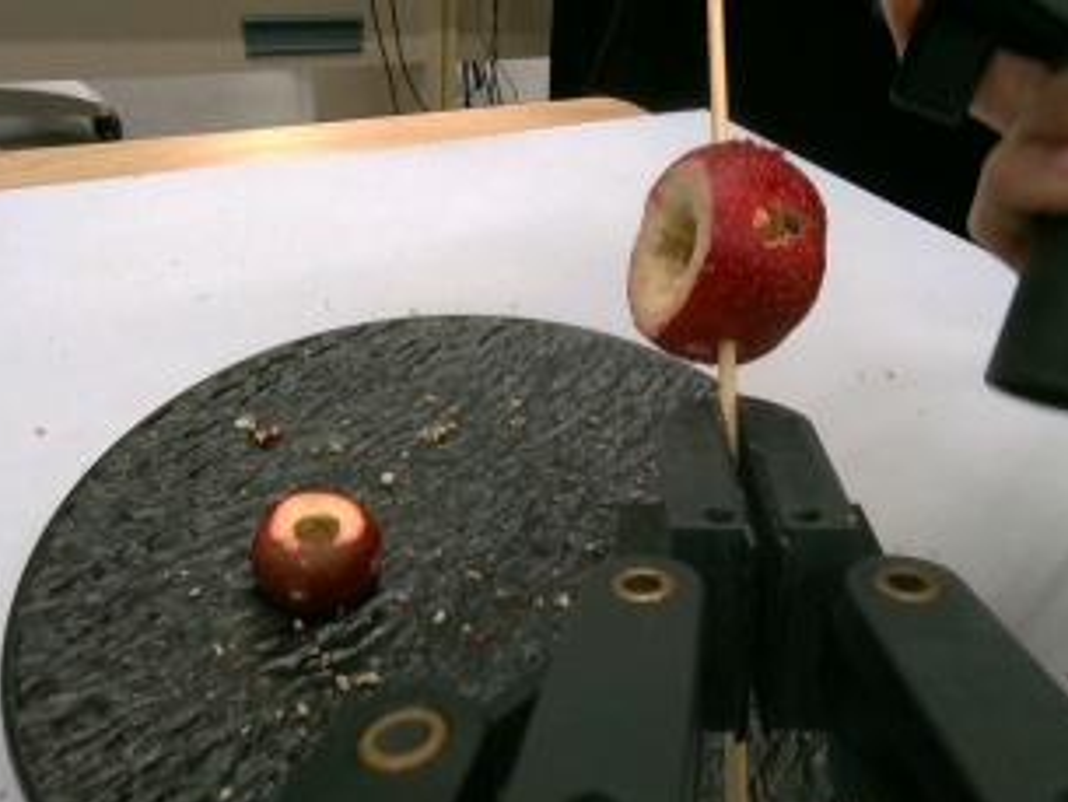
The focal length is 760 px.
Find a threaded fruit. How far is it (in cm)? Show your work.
Location: (726, 250)
Edges: (654, 341), (797, 168)
Apparent size = √((797 - 654)² + (341 - 168)²) = 224 px
True size ≈ 2.7 cm
Depth = focal length × true size / apparent size = 760 × 2.7 / 224 = 9.2 cm
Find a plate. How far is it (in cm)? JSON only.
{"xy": [120, 579], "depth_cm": 17.4}
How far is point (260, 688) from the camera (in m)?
0.17
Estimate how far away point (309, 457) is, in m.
0.22
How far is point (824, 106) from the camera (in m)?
0.83
